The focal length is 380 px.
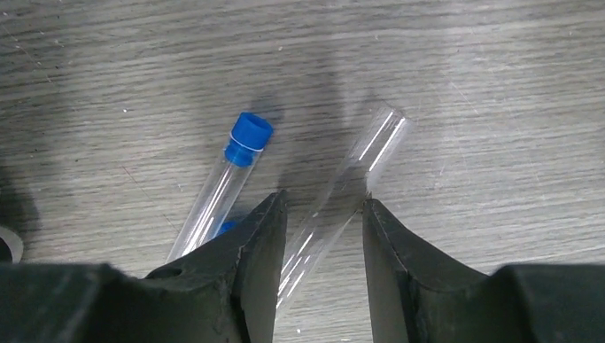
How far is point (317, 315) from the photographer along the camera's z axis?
0.170 metres

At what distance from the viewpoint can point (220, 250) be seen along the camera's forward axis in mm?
93

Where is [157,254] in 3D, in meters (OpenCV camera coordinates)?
(-0.059, 0.034, 0.163)

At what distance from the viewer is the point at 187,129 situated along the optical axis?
5.71 inches

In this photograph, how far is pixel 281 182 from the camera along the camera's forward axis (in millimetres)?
150

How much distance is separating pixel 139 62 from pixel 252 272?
0.092 m

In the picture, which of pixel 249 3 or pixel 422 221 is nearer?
pixel 249 3

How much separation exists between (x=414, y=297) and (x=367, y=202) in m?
0.081

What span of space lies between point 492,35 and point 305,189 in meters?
0.089

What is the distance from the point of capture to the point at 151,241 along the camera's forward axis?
16.1 cm

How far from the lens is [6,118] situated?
146 mm

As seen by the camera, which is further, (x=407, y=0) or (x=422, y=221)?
(x=422, y=221)

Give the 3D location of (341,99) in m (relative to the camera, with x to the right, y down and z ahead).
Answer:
(0.014, -0.026, 0.139)

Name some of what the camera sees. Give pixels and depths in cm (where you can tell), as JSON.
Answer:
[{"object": "uncapped clear tube", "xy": [370, 148]}, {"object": "blue-capped tube", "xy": [224, 183], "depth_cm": 15.0}]

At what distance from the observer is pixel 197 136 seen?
146 millimetres

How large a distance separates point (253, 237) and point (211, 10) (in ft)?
0.264

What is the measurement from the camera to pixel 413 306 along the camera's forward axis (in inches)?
2.43
